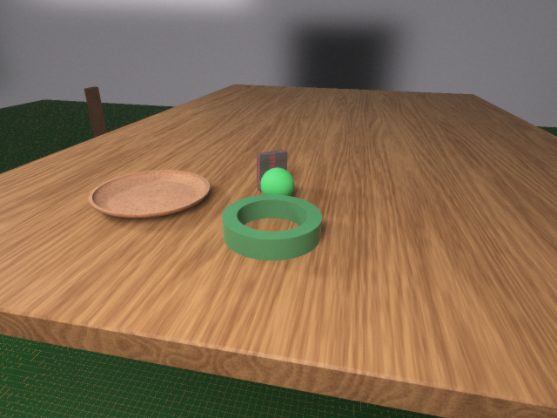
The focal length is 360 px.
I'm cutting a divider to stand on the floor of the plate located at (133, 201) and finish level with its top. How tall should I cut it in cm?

1.1

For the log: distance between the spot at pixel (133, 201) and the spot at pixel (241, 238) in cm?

19.0

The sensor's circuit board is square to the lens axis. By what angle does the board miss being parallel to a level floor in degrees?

64

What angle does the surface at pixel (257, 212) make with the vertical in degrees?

0

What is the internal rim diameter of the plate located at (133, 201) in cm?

14.1

